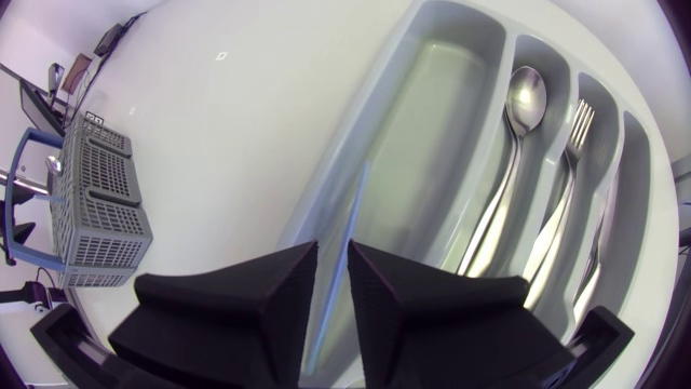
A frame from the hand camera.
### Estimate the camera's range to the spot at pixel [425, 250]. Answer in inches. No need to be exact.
around 5 in

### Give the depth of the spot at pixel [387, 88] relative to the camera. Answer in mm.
around 169 mm

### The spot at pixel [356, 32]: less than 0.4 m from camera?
yes

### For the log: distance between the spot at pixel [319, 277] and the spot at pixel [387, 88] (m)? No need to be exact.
around 0.15 m

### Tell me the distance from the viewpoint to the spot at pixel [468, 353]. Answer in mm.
around 30 mm

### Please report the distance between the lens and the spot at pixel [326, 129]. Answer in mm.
around 213 mm

